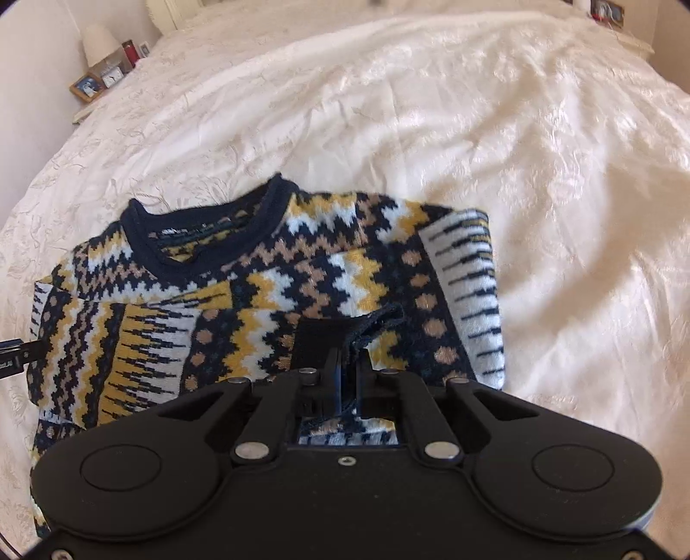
point 260,362 depth (from camera) (inches) ... 8
distance from camera to point 244,352 (inches) ... 8
point 385,250/point 530,336 farther from lens ... point 385,250
